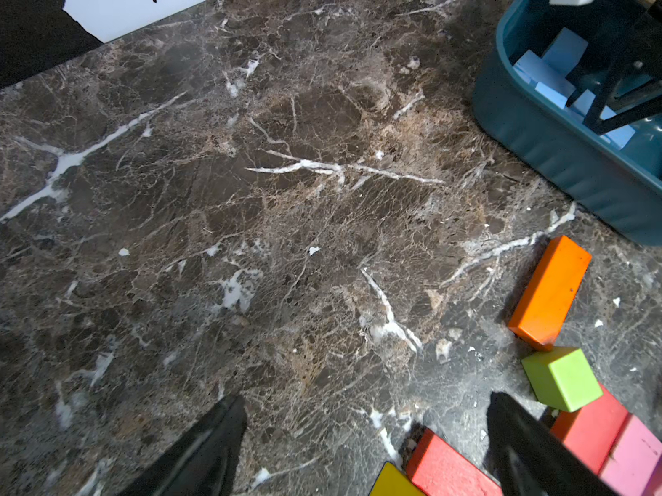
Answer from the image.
Q: During a left-to-right gripper sweep in the camera's view, is the red block located at (442, 474) reached after or before the gripper's present spot?
A. after
B. before
A: A
Q: Coming at the red block located at (442, 474) from the side nearest the gripper: is that from the right or left in the image?
A. right
B. left
A: B
